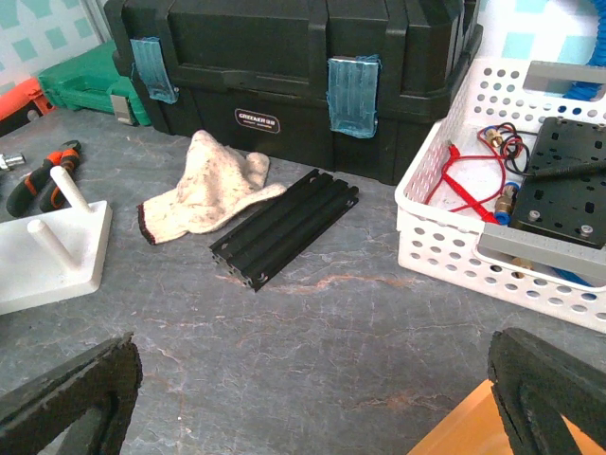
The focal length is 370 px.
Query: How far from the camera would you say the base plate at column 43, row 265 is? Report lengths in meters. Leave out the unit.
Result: 0.340
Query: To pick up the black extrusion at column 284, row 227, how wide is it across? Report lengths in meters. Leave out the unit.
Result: 0.055
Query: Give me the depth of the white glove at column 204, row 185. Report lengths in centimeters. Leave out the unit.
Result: 37.2
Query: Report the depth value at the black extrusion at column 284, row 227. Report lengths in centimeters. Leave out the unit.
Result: 33.9
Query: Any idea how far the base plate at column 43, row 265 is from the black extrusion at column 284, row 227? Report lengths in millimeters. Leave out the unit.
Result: 229
